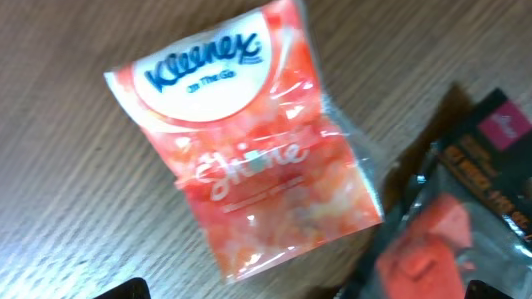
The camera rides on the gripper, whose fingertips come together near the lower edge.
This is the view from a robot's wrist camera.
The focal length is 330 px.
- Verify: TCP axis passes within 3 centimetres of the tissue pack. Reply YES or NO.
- NO
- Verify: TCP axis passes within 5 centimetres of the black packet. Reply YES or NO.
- NO
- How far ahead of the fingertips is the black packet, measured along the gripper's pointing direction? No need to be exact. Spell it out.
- Four centimetres
